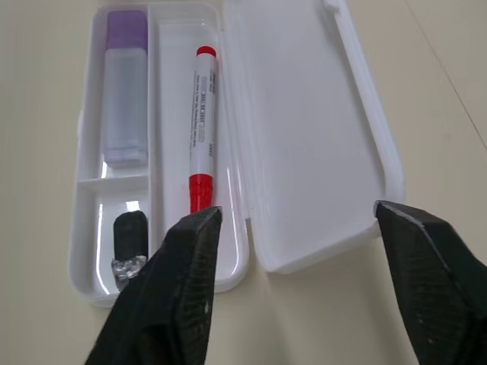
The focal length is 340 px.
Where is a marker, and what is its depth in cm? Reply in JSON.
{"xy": [202, 127], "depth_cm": 20.5}
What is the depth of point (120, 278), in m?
0.166
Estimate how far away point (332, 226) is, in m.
0.126
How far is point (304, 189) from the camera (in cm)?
14.9
